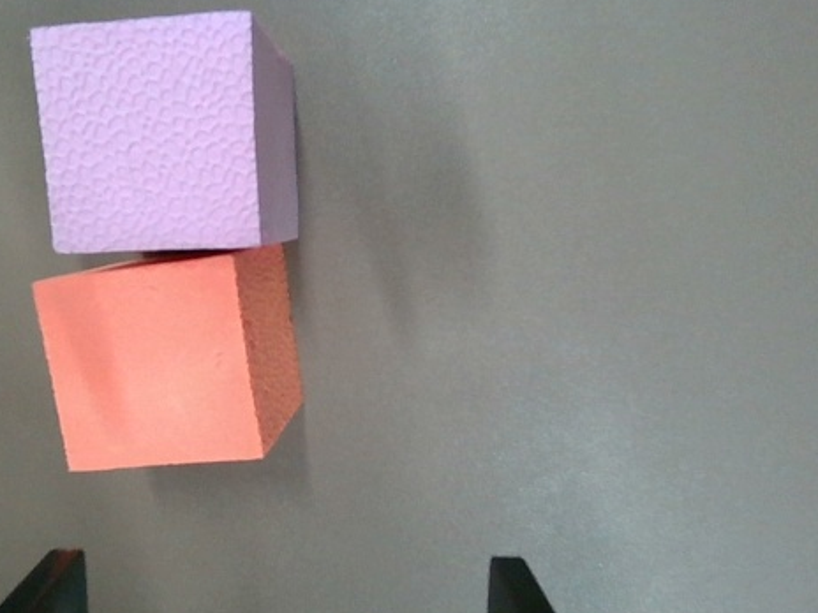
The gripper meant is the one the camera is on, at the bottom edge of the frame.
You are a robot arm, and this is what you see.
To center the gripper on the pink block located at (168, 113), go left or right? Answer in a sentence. Aligning the TCP with the pink block located at (168, 113) requires a shift to the left.
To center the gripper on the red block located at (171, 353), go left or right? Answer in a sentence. Aligning the TCP with the red block located at (171, 353) requires a shift to the left.
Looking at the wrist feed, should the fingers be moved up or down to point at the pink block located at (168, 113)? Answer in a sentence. In this camera frame, the fingers aim at the pink block located at (168, 113) once they move up.
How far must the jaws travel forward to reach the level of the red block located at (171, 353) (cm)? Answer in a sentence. For the fingertips to be even with the red block located at (171, 353), the arm must advance 3.6 centimeters.
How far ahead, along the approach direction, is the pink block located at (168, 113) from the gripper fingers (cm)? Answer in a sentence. Only counting the approach direction, the pink block located at (168, 113) is forward of the fingertip plane by 2.5 centimeters.
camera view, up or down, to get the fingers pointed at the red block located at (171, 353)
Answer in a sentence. In the gripper's camera frame, the direction toward the red block located at (171, 353) is up.
